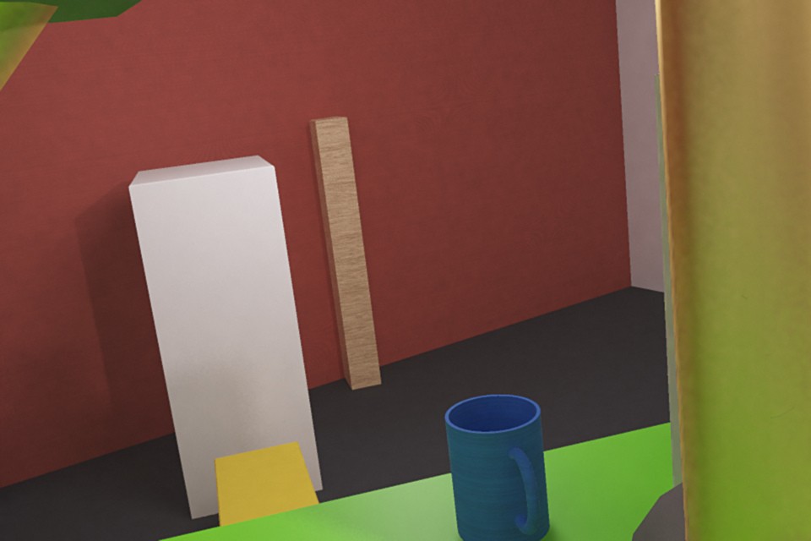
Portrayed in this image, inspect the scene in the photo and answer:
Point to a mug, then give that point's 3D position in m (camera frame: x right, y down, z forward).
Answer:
(498,468), at (0.079, 0.168, 0.712)

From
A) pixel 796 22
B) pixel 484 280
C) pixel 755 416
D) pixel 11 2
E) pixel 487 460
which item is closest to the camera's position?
pixel 11 2

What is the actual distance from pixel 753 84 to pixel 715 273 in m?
0.068

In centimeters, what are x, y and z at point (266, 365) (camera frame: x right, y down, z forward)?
(-45.9, 31.4, 276.6)

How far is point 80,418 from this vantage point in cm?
335.2

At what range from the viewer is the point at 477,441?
0.710m

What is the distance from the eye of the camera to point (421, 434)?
10.677 ft

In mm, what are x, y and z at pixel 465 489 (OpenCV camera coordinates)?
(52, 191, 732)

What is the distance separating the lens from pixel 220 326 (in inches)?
106.38

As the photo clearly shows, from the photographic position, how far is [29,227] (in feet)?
10.358

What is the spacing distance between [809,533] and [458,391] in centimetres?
336.2

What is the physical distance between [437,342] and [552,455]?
11.012 feet

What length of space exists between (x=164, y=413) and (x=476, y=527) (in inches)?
119.08

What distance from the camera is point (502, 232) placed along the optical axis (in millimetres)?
4379

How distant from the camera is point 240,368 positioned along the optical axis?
2.745m

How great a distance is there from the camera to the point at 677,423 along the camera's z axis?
2.379 feet

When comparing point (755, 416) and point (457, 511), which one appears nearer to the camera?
point (755, 416)

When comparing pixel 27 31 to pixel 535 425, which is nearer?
pixel 27 31
